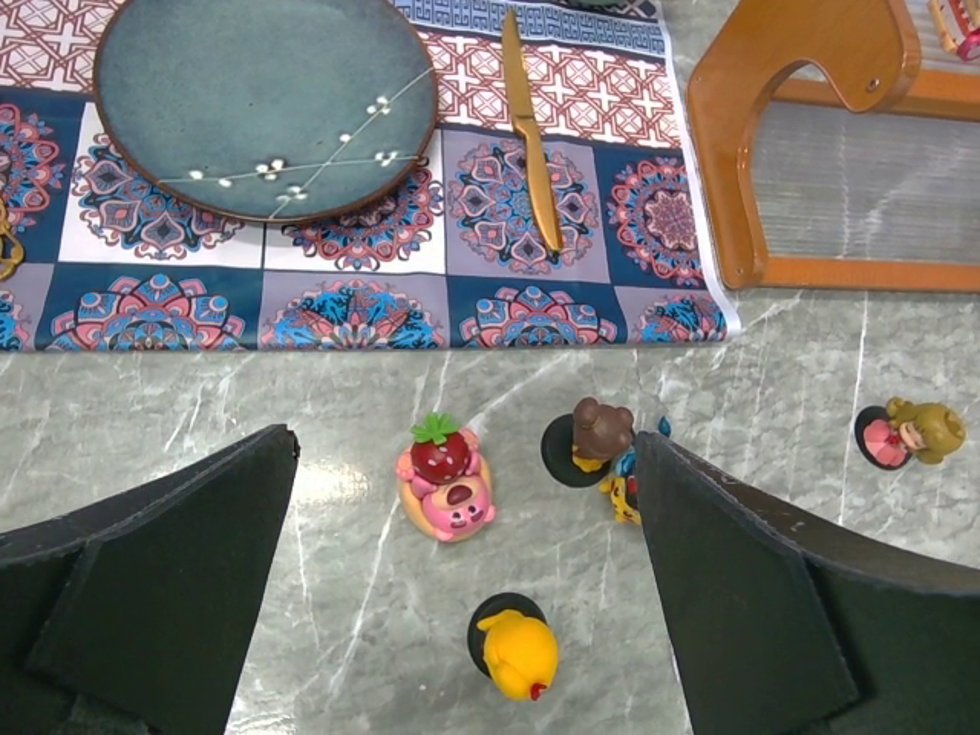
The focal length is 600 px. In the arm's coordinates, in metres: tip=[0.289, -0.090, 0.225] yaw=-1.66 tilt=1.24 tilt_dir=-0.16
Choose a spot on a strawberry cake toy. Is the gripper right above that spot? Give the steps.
Strawberry cake toy: pixel (444, 473)
Where the gripper would land: (400, 524)
Gap right in the picture ≈ 0.018 m
Gap up in the picture ≈ 0.022 m
Picture right, in the arm's axes = (cos(yaw), sin(yaw)) = (cos(-1.66), sin(-1.66)) = (-0.089, -0.996)
Picture up, in the arm's axes = (-sin(yaw), cos(yaw)) = (0.996, -0.089)
Move = gap right × picture right + gap up × picture up = 0.018 × (-0.089, -0.996) + 0.022 × (0.996, -0.089) = (0.020, -0.020) m
New position = tip + move = (0.289, -0.090) + (0.020, -0.020) = (0.309, -0.110) m
Distance to move = √(0.020² + (-0.020)²) = 0.028 m
Lined up (within 0.02 m)? 0.028 ≥ 0.02, so no
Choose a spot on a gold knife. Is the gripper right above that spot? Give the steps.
Gold knife: pixel (515, 75)
Where the gripper would land: (400, 524)
Gap right in the picture ≈ 0.063 m
Gap up in the picture ≈ 0.334 m
Picture right, in the arm's axes = (cos(yaw), sin(yaw)) = (cos(-1.66), sin(-1.66)) = (-0.089, -0.996)
Picture up, in the arm's axes = (-sin(yaw), cos(yaw)) = (0.996, -0.089)
Move = gap right × picture right + gap up × picture up = 0.063 × (-0.089, -0.996) + 0.334 × (0.996, -0.089) = (0.327, -0.092) m
New position = tip + move = (0.289, -0.090) + (0.327, -0.092) = (0.616, -0.182) m
Distance to move = √(0.327² + (-0.092)²) = 0.340 m
Lined up (within 0.02 m)? 0.340 ≥ 0.02, so no
